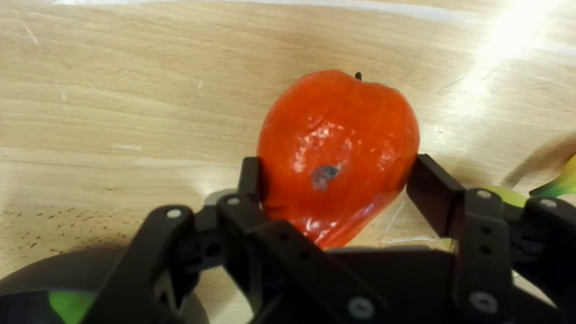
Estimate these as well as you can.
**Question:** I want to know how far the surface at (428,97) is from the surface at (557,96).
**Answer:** About 8.4 cm.

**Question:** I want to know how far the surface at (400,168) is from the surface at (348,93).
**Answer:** About 3.9 cm.

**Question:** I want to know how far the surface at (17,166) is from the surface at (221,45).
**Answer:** About 15.6 cm.

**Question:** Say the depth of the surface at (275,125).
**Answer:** I'd say 14.3 cm.

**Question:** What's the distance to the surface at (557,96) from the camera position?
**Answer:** 21.0 cm.

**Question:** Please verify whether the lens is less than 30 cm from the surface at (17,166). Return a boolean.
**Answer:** True

